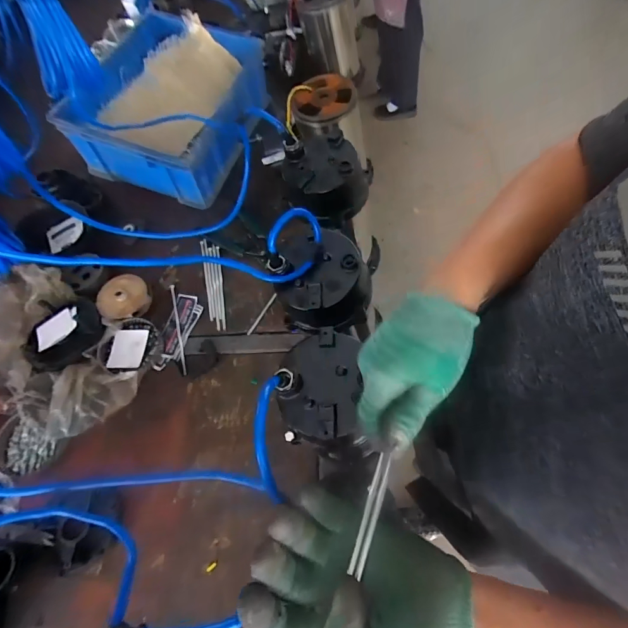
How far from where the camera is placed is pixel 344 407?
14.49 inches

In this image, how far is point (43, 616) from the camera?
545 mm

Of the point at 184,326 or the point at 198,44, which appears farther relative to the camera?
the point at 198,44

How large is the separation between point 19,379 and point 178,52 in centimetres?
75.4

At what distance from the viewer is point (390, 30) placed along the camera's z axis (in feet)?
4.909

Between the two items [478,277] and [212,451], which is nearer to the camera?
[478,277]

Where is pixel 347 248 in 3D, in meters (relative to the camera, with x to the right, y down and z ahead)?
(0.043, -0.080, 0.441)

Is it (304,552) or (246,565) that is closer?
(304,552)

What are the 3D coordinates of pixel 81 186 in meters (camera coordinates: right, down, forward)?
(-0.493, -0.276, 0.834)

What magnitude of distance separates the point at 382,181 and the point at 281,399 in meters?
1.525

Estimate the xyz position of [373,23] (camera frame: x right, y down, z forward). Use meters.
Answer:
(0.351, -1.677, 2.036)

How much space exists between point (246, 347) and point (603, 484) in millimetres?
573

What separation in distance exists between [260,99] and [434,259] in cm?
110.2

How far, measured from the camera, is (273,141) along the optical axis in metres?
0.829

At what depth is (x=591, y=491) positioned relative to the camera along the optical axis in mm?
185

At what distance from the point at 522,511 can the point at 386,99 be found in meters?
2.039

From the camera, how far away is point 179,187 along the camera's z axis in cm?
80.1

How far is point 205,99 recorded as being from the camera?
928mm

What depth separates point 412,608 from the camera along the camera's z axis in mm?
238

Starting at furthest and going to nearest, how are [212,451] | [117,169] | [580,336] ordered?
1. [117,169]
2. [212,451]
3. [580,336]

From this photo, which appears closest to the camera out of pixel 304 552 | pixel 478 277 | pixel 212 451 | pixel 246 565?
pixel 304 552

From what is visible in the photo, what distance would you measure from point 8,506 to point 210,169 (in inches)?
26.60

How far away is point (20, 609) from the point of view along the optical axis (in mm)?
550
